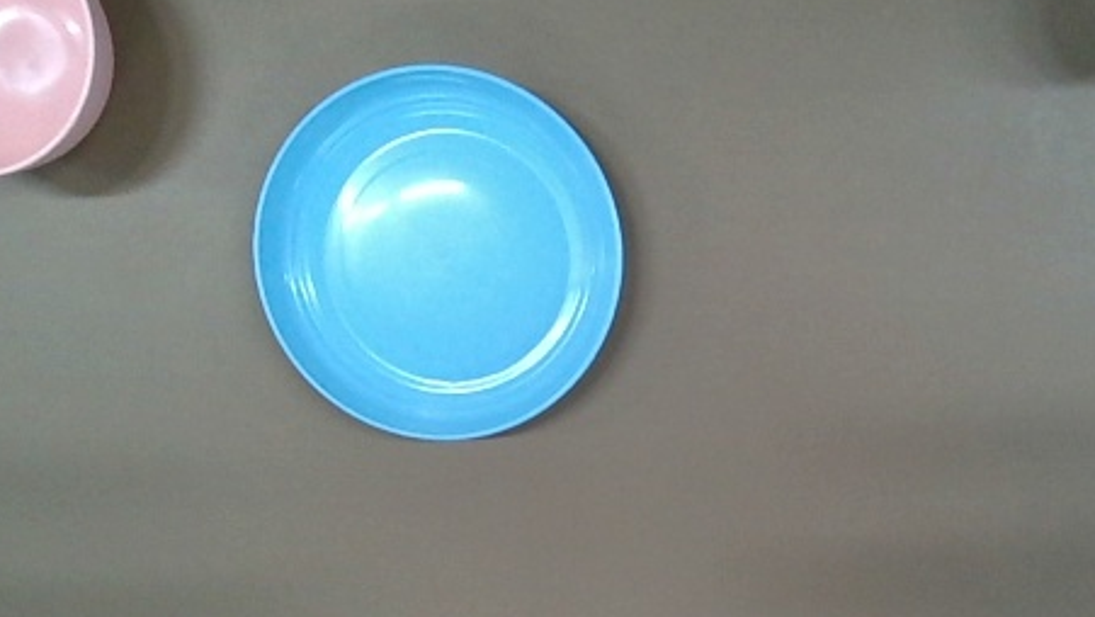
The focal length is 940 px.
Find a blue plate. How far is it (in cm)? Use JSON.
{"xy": [435, 219], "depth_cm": 52.0}
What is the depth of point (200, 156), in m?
0.522
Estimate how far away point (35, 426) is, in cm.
55.0
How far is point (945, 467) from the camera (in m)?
0.549
